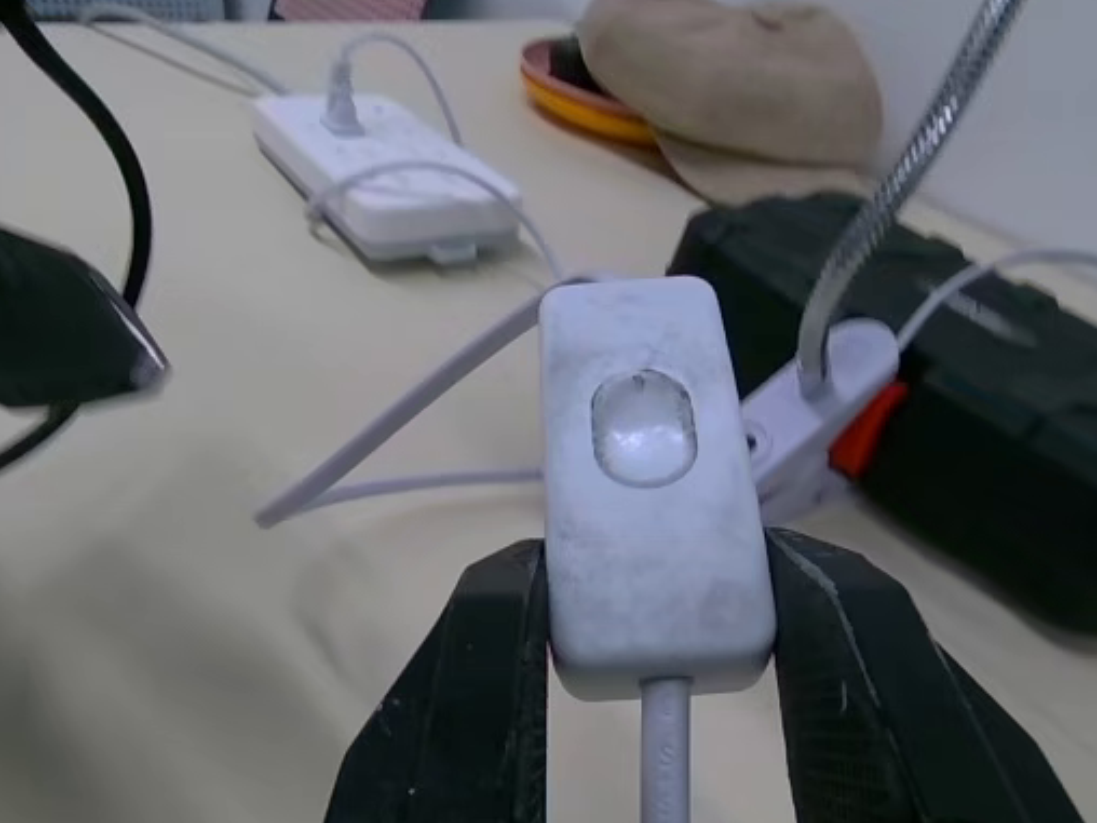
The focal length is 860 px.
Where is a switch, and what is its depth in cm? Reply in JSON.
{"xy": [648, 476], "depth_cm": 9.8}
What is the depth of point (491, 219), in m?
0.433
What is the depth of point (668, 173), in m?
0.603
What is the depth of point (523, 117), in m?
0.632
